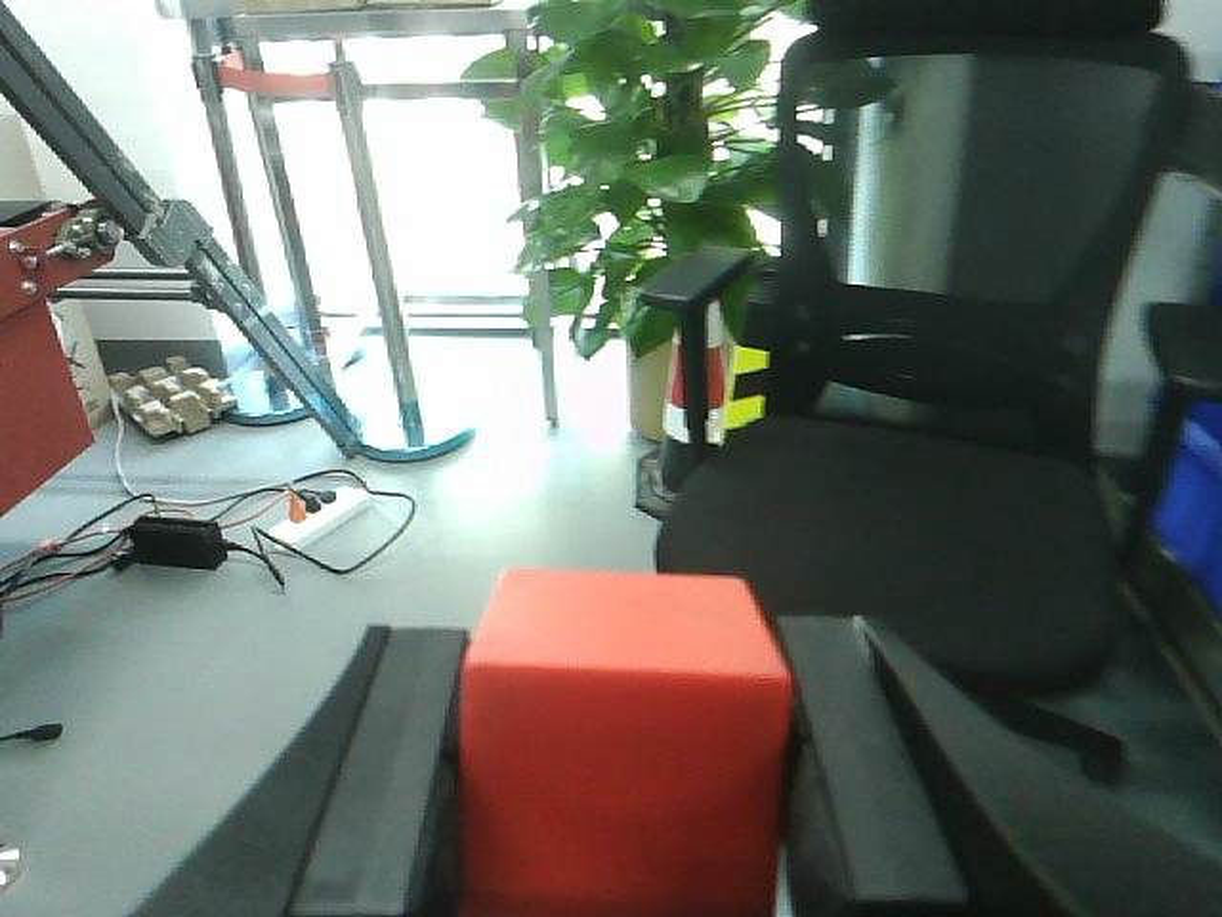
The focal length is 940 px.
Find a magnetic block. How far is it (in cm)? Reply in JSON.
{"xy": [625, 707], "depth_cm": 8.8}
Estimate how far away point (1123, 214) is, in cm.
114.4
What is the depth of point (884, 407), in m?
1.36
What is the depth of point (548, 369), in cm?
221.3
